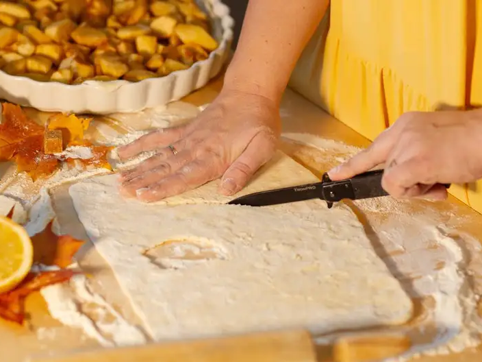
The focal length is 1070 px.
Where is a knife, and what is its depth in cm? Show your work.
Location: (322, 190)
Edges: (228, 202), (448, 184)
Size in the image = sqrt((448 - 228)^2 + (202 - 184)^2) = 221 px
Actual size ≈ 18.7 cm
Distance from the camera = focal length * actual size / size in the image = 1070 * 18.7 / 221 = 90.5 cm
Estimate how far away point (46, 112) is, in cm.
107.8
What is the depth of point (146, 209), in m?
0.920
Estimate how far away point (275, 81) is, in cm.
103.1
